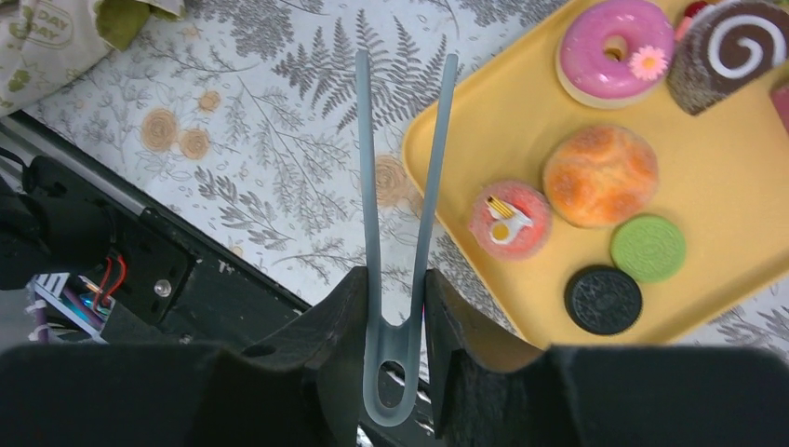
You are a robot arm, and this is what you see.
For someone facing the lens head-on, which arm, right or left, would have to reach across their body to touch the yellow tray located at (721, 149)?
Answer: right
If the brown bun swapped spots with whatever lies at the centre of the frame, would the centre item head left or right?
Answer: right
